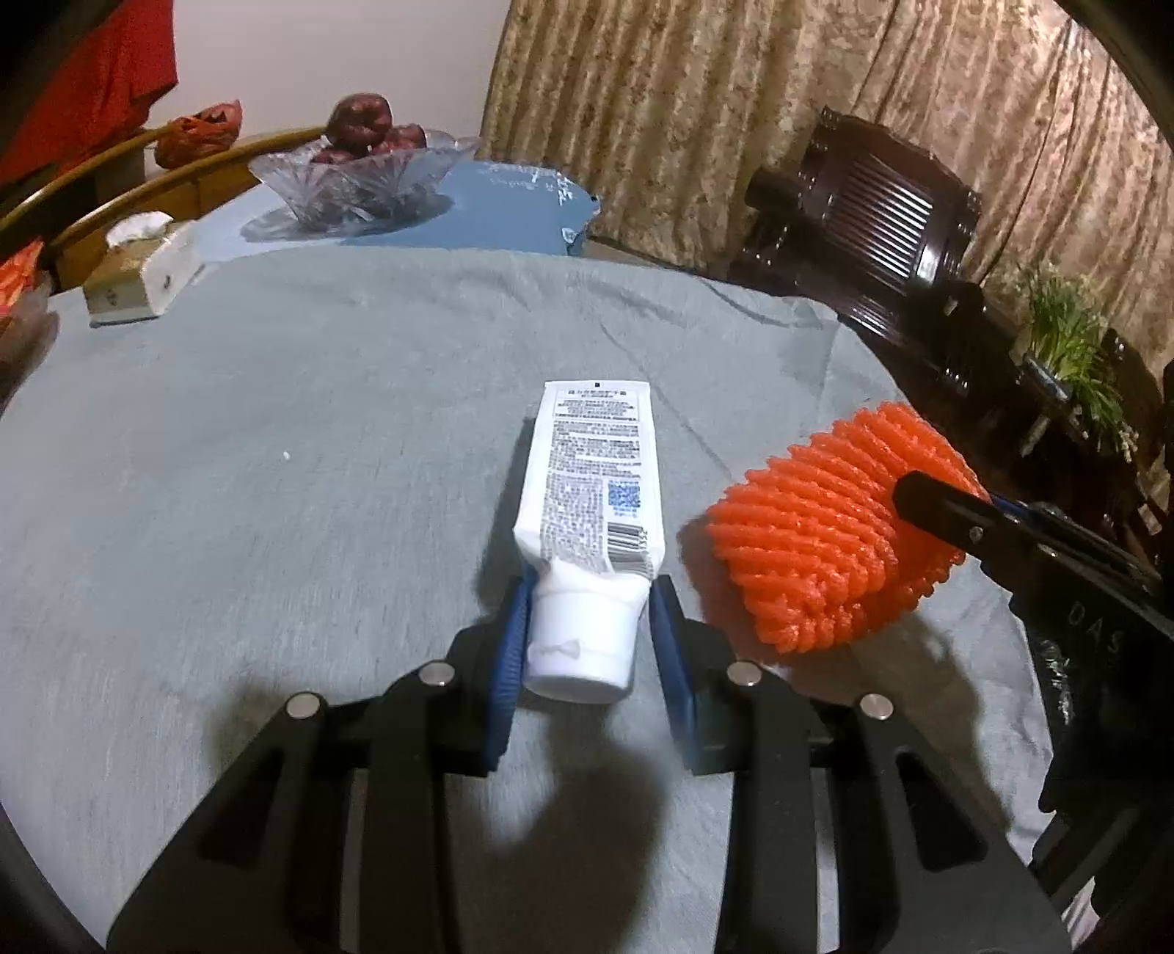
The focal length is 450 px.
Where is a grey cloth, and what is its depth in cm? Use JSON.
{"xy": [258, 494], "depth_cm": 15.4}
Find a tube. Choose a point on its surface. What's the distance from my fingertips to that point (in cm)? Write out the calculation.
Where the fingertips would meet: at (589, 599), depth ≈ 13.1 cm
Tube: at (588, 528), depth ≈ 12.9 cm
Ahead = object depth − fingertip depth = 12.9 − 13.1 = -0.2 cm
Right of the fingertips ≈ 0.0 cm
Down from the fingertips ≈ -2.2 cm
Total distance = √(ahead² + right² + down²) = √((-0.2)² + 0.0² + (-2.2)²) = 2.2 cm
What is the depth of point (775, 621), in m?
0.13
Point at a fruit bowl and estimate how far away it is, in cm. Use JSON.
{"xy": [344, 197], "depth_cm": 32.7}
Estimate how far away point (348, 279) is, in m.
0.27
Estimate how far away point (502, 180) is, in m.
0.59
